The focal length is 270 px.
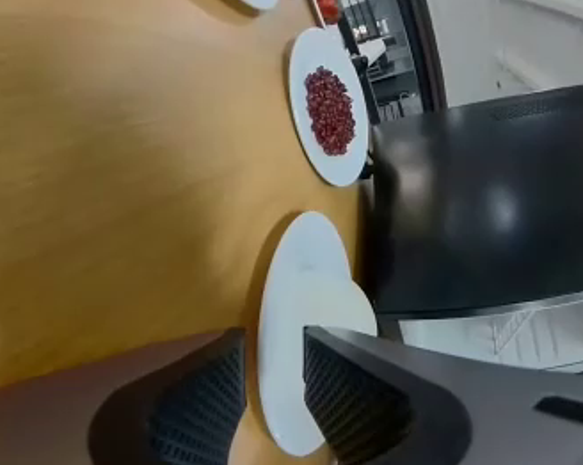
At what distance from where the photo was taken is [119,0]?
0.059m

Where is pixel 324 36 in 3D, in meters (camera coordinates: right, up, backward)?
(0.033, 0.181, -0.210)

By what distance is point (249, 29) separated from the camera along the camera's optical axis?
0.452ft

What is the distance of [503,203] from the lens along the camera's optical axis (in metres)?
0.254

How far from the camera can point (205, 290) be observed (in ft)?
0.309

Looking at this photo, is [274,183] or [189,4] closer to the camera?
[189,4]

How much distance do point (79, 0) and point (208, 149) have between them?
6.9 centimetres

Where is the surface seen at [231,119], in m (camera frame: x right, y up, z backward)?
(-0.028, 0.053, -0.117)

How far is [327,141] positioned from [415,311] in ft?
0.578

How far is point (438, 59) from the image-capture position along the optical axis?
609 millimetres

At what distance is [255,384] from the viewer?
0.116 m

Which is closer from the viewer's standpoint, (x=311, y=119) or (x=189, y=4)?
(x=189, y=4)

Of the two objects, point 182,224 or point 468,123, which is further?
point 468,123

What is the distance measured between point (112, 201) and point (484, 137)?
16.54 inches

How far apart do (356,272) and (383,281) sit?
0.030 meters

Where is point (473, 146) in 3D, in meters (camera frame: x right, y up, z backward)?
(0.248, 0.110, -0.316)

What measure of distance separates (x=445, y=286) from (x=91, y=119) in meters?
0.282

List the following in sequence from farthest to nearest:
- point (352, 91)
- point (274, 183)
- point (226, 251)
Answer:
point (352, 91), point (274, 183), point (226, 251)

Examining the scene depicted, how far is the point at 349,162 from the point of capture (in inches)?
10.12

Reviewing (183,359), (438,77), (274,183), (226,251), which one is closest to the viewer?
(183,359)

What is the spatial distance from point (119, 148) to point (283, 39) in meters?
0.180

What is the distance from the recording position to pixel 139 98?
0.070 meters

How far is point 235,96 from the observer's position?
0.393 feet
